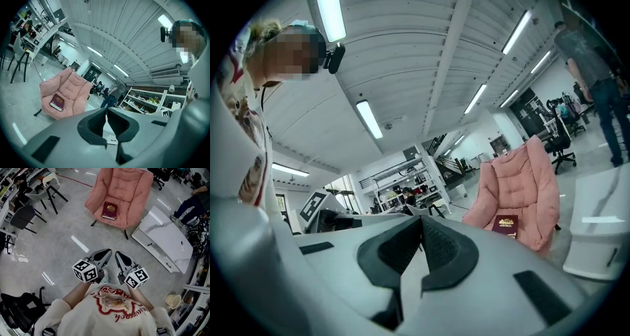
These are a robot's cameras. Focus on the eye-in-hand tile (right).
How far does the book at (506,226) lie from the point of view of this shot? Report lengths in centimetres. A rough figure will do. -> Approx. 46 centimetres
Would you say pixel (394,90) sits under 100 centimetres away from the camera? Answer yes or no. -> No
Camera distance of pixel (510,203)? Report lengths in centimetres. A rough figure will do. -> Approx. 64 centimetres
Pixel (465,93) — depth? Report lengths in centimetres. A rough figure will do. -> Approx. 263 centimetres
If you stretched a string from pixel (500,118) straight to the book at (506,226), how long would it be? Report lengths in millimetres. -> Approx. 5282 millimetres
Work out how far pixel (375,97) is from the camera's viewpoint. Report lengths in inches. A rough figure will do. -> Approx. 66 inches
